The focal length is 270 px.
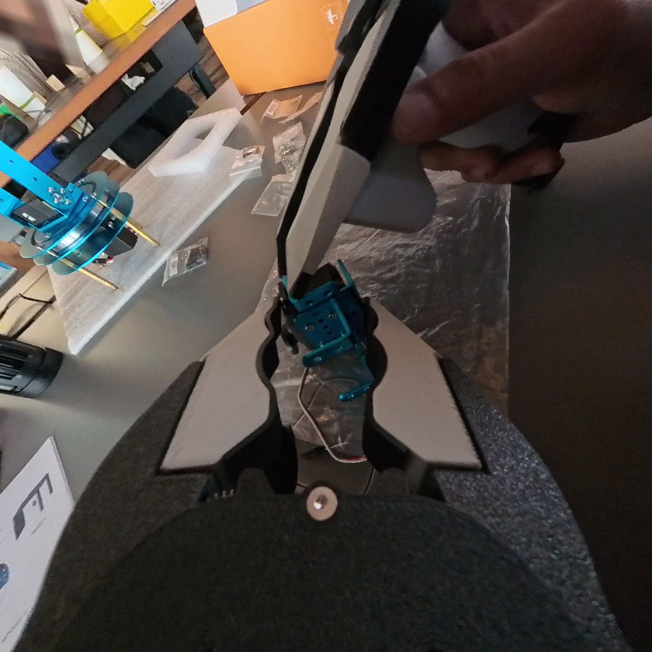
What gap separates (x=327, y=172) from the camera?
0.339ft

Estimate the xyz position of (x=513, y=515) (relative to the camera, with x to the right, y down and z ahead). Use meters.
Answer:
(0.037, 0.037, 0.054)

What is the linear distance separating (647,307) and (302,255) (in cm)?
16.5

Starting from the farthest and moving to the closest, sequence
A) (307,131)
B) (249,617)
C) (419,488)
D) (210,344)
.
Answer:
(307,131), (210,344), (419,488), (249,617)

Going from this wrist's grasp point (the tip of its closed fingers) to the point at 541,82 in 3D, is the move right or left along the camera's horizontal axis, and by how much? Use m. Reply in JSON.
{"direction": "right", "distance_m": 0.077}

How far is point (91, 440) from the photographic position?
237 millimetres

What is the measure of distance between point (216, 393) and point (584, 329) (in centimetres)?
17.1

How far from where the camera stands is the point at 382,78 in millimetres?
87

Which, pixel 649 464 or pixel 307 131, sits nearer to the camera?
pixel 649 464

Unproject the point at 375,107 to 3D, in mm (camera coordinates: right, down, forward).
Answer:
(17, -73, 92)

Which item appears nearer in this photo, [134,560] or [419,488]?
[134,560]

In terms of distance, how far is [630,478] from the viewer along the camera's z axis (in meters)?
0.109

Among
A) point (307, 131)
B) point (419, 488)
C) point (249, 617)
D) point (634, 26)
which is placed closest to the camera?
point (249, 617)

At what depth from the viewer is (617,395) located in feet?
0.397

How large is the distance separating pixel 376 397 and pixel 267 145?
1.240 feet

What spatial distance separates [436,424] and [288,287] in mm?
88

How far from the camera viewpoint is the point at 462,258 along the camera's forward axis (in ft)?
0.583

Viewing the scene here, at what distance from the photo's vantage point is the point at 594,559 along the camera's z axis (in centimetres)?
10.4

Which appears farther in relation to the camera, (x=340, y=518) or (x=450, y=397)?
(x=450, y=397)

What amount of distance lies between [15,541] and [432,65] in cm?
41.6

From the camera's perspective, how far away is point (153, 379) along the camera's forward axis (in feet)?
0.791

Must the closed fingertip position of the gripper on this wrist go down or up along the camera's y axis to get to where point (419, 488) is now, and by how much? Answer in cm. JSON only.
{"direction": "down", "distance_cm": 5.4}

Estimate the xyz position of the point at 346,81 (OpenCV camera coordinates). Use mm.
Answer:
(8, -97, 109)

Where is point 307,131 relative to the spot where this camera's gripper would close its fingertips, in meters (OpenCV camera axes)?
(-0.021, -0.213, 0.168)

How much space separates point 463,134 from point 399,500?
155 millimetres

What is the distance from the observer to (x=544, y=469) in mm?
61

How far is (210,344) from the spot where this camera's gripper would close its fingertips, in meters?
0.130
